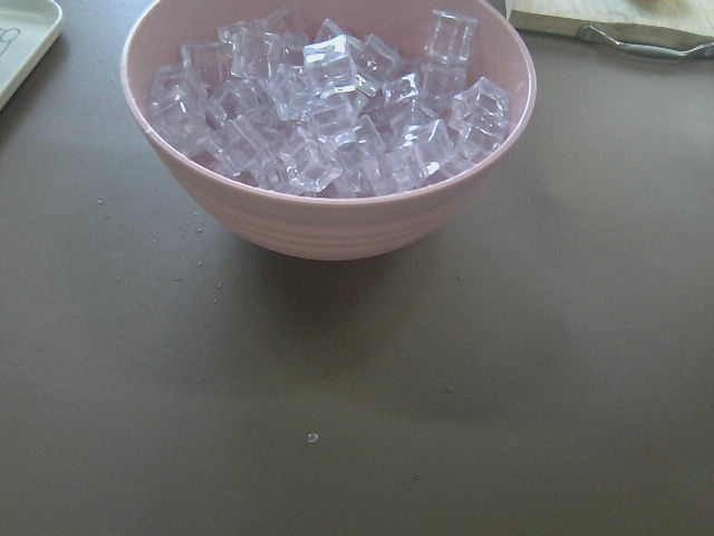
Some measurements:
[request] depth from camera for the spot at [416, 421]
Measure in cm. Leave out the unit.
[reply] 25.2
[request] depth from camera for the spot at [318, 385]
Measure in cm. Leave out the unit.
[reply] 25.9
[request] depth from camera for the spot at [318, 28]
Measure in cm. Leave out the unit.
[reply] 31.8
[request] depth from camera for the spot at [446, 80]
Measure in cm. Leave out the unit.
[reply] 29.5
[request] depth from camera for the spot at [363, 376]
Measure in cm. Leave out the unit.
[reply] 26.3
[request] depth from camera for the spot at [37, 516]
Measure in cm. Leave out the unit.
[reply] 21.7
